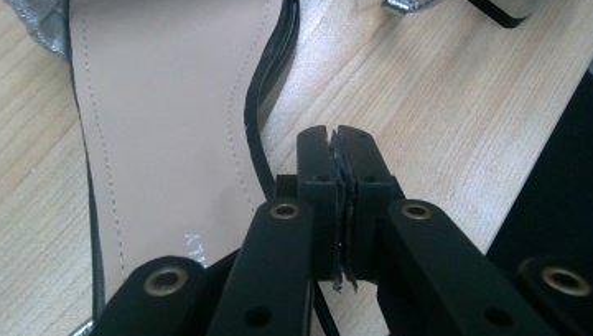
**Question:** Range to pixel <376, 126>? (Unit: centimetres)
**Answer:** 14.5 centimetres

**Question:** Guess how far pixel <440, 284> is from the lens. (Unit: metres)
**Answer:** 0.055 metres

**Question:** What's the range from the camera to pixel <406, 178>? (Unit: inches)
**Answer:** 5.5 inches

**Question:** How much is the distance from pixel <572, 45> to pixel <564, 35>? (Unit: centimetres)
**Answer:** 0.6 centimetres

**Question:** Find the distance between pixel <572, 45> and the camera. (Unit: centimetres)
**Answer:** 16.2 centimetres

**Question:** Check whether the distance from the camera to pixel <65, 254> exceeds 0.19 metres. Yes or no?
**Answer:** No

